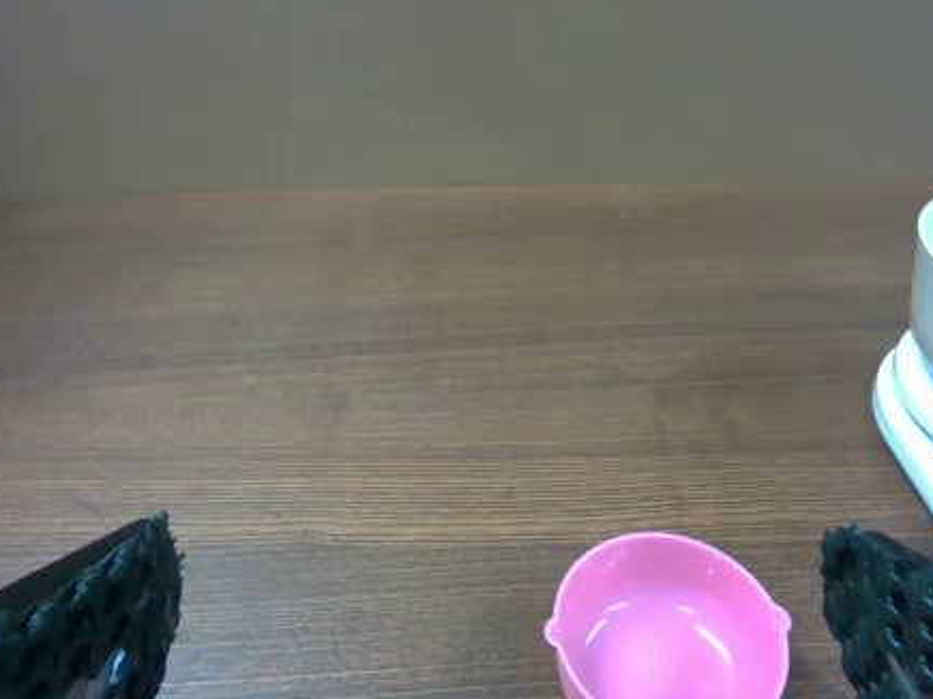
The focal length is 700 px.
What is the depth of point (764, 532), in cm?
29.7
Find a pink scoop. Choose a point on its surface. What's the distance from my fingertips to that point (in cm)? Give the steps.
Where the fingertips would meet: pixel (511, 561), depth ≈ 9.5 cm
Pink scoop: pixel (668, 627), depth ≈ 25.4 cm
Forward = object depth − fingertip depth = 25.4 − 9.5 = 15.9 cm
Right of the fingertips ≈ 5.6 cm
Down from the fingertips ≈ 8.0 cm
Straight-line distance = √(forward² + right² + down²) = √(15.9² + 5.6² + 8.0²) = 18.7 cm
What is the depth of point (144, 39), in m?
0.540
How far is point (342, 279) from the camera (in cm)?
47.8
